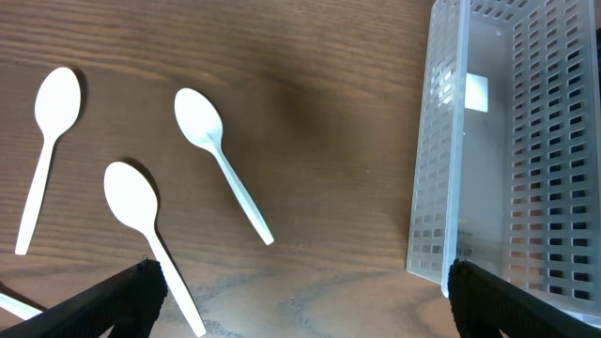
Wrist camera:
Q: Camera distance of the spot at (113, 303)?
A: about 7.2 cm
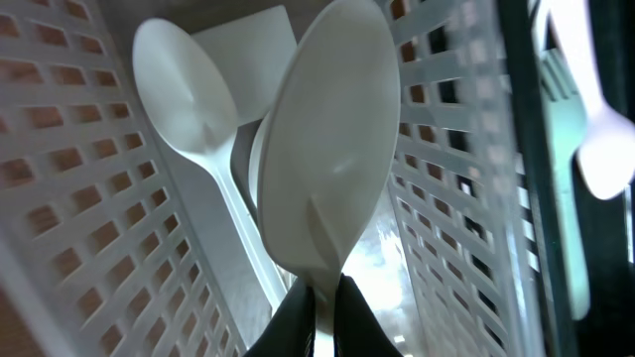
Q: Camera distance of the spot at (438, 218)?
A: about 14.5 cm
